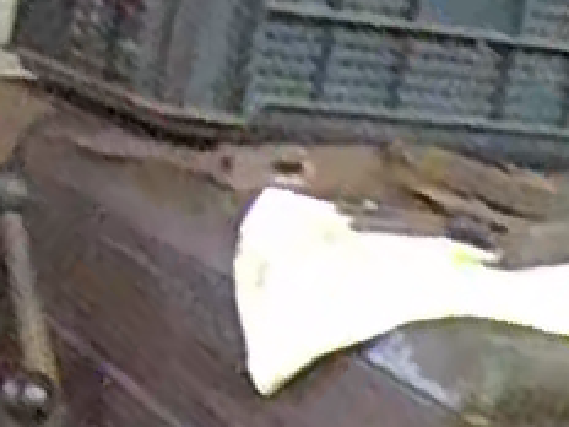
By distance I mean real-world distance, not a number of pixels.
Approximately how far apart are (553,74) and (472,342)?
21.31 inches

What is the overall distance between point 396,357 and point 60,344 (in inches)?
13.75

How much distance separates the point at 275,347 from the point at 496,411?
0.511ft

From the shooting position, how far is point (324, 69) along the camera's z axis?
1171mm

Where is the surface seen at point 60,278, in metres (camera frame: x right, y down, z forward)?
(-0.161, 0.047, 1.090)

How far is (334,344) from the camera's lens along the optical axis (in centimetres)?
87.6

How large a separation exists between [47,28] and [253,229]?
452mm

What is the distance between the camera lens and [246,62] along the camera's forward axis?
44.64 inches

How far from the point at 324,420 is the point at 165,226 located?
0.232 metres

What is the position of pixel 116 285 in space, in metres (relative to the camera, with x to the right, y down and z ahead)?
(-0.117, 0.051, 1.060)

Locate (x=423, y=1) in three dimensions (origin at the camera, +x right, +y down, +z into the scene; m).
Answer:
(0.107, -0.165, 1.199)

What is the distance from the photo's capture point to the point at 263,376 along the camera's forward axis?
0.880m

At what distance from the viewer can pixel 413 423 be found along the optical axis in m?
0.816

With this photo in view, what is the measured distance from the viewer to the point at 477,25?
1.238 meters

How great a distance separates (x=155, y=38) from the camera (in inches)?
45.13

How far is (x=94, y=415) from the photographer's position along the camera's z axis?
1063 millimetres

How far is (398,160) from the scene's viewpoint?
1.085 m

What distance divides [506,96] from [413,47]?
4.02 inches
